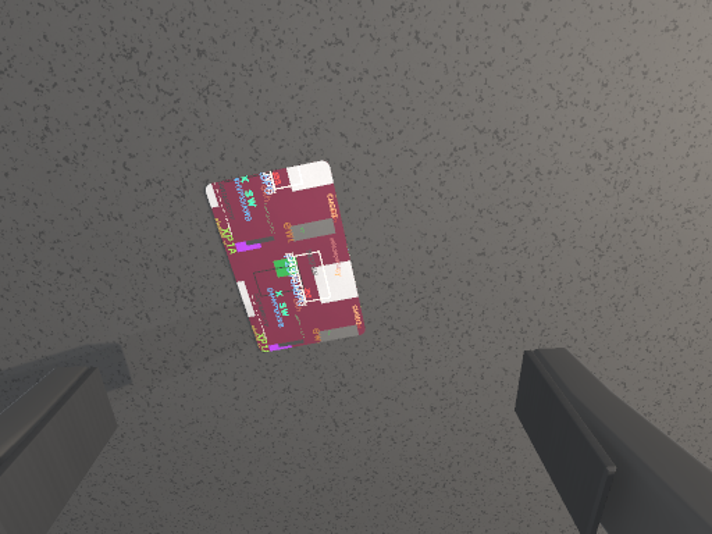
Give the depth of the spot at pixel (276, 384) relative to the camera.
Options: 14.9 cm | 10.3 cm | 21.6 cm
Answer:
21.6 cm
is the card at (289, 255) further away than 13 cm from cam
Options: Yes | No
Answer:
Yes
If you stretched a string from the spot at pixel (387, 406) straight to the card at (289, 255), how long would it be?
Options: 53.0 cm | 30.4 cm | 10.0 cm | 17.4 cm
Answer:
10.0 cm
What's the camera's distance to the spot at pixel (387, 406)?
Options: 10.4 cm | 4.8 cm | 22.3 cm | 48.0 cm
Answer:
22.3 cm
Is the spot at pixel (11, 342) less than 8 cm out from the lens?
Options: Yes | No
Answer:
No
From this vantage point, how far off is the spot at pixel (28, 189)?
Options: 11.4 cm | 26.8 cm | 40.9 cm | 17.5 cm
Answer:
17.5 cm
